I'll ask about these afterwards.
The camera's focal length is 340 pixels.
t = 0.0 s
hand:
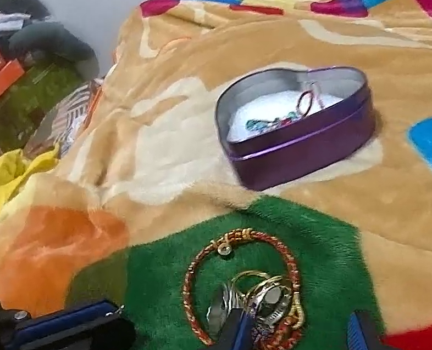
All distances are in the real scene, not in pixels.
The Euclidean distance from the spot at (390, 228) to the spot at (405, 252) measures 1.8 cm.
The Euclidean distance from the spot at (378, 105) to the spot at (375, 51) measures 8.6 cm.
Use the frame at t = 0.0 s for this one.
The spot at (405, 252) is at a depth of 10.9 cm.
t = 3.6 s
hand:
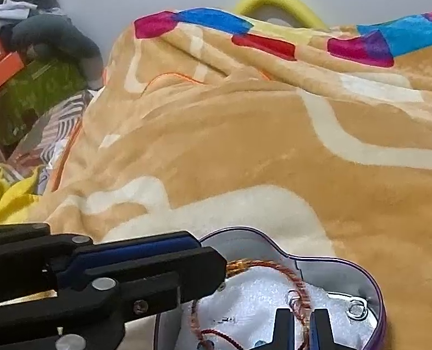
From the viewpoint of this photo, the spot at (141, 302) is 9.5 cm away.
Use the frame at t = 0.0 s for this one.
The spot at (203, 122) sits 28.0 cm from the camera.
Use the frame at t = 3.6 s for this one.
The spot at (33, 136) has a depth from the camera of 109.6 cm.
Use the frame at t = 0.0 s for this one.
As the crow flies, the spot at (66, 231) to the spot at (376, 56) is 27.9 cm.
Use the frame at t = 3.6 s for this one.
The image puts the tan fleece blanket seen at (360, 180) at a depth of 19.4 cm.
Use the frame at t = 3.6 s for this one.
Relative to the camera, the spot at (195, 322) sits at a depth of 14.3 cm.
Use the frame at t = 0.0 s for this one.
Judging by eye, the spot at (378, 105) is 20.9 cm from the camera.
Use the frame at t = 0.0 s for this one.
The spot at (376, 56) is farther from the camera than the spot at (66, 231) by 3.6 cm.
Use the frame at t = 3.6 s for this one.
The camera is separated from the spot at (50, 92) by 151.1 cm.
